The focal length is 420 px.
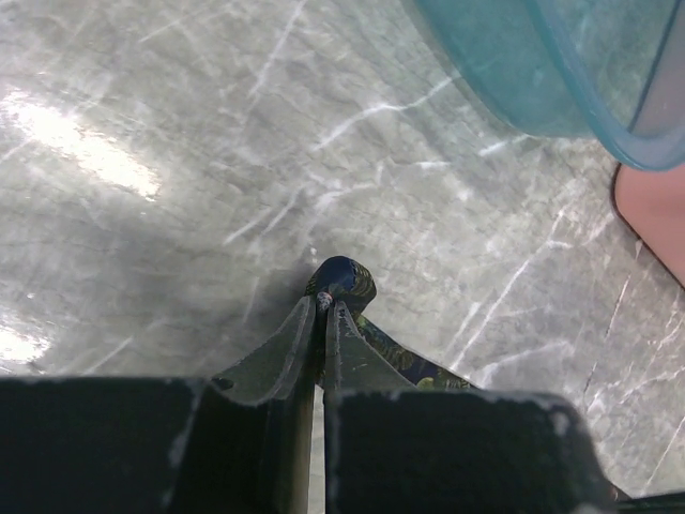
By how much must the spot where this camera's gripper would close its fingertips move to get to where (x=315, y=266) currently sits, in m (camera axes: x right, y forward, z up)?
(-0.006, 0.039, 0.015)

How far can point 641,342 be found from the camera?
0.35 metres

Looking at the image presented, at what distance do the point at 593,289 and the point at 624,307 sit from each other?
51mm

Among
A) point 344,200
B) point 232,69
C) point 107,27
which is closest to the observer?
point 107,27

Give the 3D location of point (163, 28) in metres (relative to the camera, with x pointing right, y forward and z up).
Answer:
(-0.064, 0.148, 0.083)

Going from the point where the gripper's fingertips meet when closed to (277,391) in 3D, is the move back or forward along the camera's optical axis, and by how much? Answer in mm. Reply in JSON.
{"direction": "back", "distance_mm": 78}

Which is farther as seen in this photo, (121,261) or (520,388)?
(520,388)

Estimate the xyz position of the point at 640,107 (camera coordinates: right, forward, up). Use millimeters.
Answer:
(228, 316, 116)

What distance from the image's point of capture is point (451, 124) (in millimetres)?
221

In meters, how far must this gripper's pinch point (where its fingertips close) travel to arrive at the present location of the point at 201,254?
0.05

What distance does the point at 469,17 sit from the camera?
0.19 metres

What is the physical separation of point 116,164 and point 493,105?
178mm

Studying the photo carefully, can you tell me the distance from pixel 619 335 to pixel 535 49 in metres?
0.27

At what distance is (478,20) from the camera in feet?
0.60

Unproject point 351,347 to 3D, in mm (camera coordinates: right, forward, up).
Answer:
(2, 99, -21)

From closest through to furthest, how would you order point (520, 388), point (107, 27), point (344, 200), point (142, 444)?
1. point (142, 444)
2. point (107, 27)
3. point (344, 200)
4. point (520, 388)

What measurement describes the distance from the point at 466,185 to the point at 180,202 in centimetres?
15.0

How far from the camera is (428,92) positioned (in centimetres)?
21.1

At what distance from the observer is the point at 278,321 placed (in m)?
0.18

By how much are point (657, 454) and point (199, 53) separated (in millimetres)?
495

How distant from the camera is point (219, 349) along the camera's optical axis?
170 mm

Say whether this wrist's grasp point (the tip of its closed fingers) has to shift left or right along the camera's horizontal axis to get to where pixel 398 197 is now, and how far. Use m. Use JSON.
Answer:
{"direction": "right", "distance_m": 0.034}

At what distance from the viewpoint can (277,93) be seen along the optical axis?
0.17 m

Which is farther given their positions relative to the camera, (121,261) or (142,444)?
(121,261)

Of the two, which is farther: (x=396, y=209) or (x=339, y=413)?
(x=396, y=209)

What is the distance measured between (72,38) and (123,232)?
0.07 metres

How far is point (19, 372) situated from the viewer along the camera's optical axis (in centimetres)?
13.7
